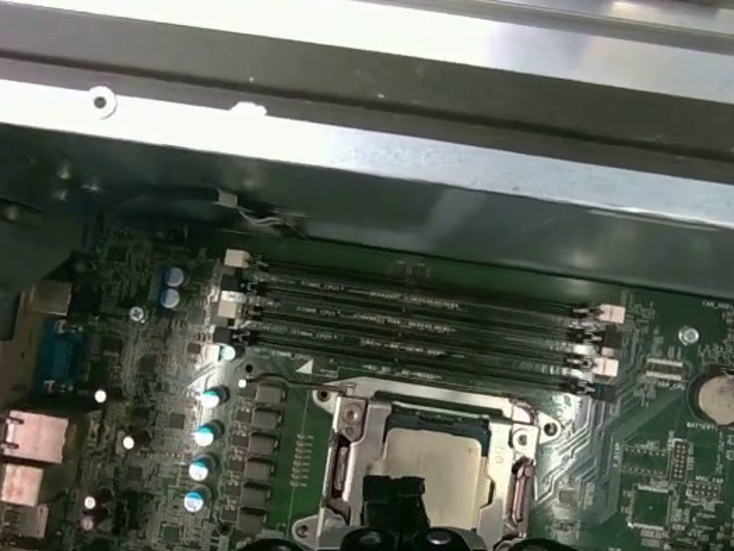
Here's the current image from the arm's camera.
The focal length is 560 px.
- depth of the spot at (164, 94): 8.4 cm
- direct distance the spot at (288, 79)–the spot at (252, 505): 18.5 cm
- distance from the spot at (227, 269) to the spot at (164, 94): 14.6 cm
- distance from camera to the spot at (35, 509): 20.8 cm
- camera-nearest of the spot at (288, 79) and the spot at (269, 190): The spot at (288, 79)
